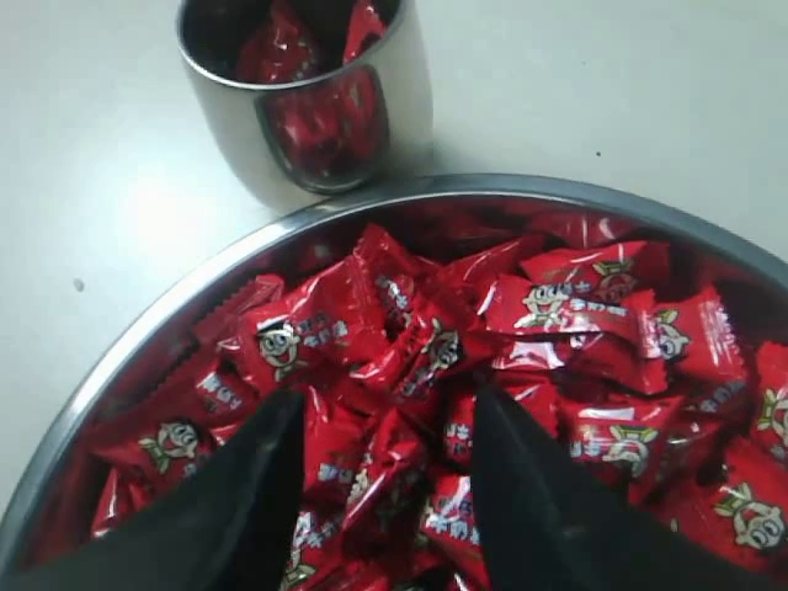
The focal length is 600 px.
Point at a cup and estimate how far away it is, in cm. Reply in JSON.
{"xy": [337, 128], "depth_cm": 17.2}
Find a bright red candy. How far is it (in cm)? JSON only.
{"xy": [606, 273], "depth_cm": 16.9}
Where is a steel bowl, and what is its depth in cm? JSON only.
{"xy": [53, 504], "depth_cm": 15.8}
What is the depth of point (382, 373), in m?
0.161
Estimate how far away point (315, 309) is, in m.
0.169
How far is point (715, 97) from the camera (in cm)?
23.3
